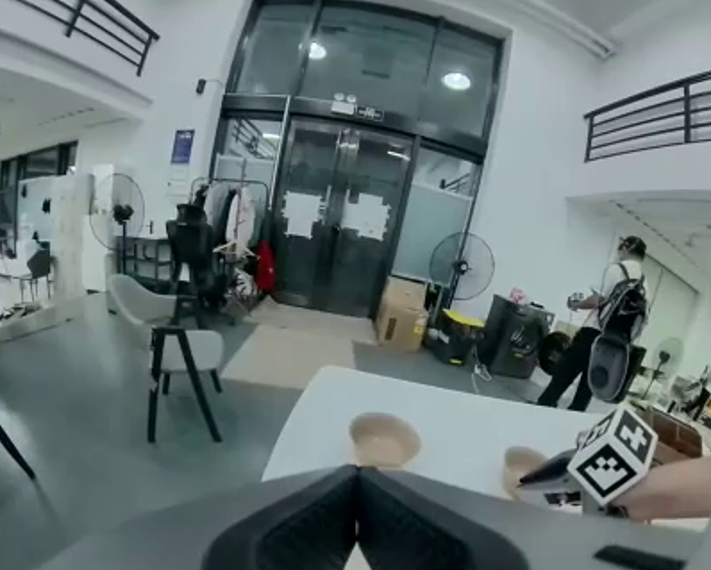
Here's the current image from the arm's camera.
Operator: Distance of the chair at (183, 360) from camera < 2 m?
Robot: yep
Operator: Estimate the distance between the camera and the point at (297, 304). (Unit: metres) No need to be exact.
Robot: The distance from the camera to the point at (297, 304) is 3.7 m.
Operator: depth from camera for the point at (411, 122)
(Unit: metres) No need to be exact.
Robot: The point at (411, 122) has a depth from the camera of 3.4 m.
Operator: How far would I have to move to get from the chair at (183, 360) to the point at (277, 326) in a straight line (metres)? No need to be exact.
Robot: The direct distance between the chair at (183, 360) and the point at (277, 326) works out to 1.8 m.
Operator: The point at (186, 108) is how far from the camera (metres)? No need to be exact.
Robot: Looking through the camera, the point at (186, 108) is about 3.0 m away.
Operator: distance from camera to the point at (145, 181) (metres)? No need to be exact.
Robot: The point at (145, 181) appears at a camera distance of 3.1 m.
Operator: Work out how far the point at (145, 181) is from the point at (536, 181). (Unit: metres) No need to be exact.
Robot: Straight-line distance, the point at (145, 181) to the point at (536, 181): 5.2 m.
